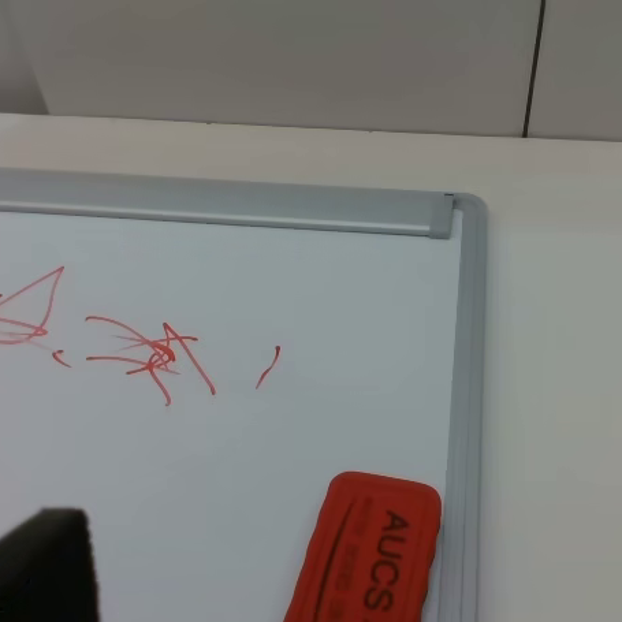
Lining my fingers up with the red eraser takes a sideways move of 0.5 centimetres to the left.
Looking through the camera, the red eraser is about 38.3 centimetres away.
